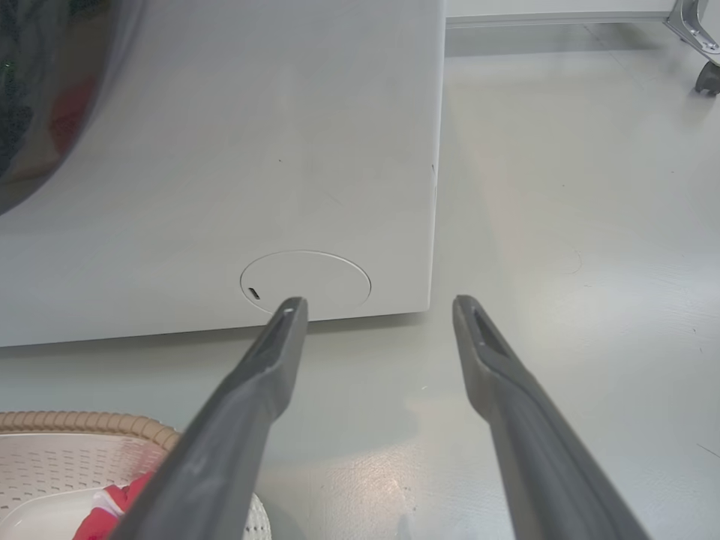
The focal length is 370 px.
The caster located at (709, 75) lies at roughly 19.8 inches from the camera.
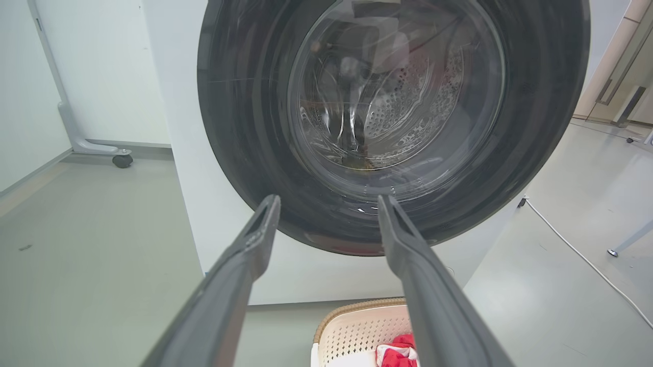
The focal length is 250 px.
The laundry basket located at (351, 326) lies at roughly 16.5 inches from the camera.
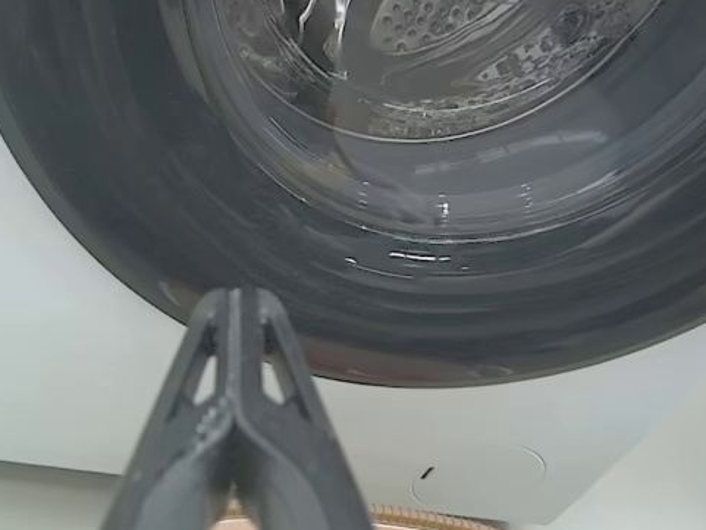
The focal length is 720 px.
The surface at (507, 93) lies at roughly 15.9 inches from the camera.
